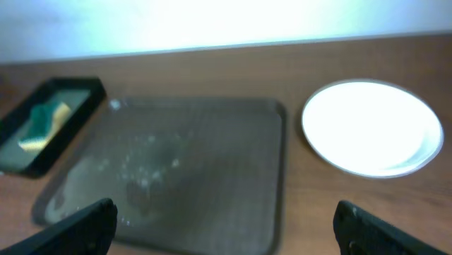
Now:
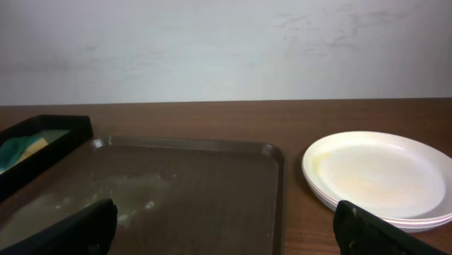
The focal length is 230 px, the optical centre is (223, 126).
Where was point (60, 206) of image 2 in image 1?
[102, 167]
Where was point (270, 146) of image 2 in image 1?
[274, 101]
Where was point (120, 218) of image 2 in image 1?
[153, 176]
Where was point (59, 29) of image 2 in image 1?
out of view
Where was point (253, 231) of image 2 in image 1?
[261, 181]
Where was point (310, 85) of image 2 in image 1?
[314, 25]
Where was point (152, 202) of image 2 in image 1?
[176, 160]
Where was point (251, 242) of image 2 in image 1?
[259, 189]
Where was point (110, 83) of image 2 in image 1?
[108, 34]
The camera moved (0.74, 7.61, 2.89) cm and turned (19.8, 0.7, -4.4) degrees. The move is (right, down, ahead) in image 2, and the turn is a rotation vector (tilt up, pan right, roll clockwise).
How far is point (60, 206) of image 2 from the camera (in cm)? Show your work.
Match in image 1: (102, 167)
Lens distortion: small
Corrected for the turn = (102, 167) rotated by (-19.8, -0.7, 4.4) degrees = (76, 247)
Disparity in y = 247 - 206 = 41 px
Pixels from centre = 247 - 126 = 121 px
Depth = (focal length · move down - pixels from centre · move ahead) / disparity = (230 · 7.61 - 121 · 2.89) / 41 = (1750.3 - 349.69) / 41 = 1400.61 / 41 = 34.2 cm
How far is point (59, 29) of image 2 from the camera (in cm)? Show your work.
Match in image 1: out of view, so can't triangulate
Depth ≈ 63.6 cm
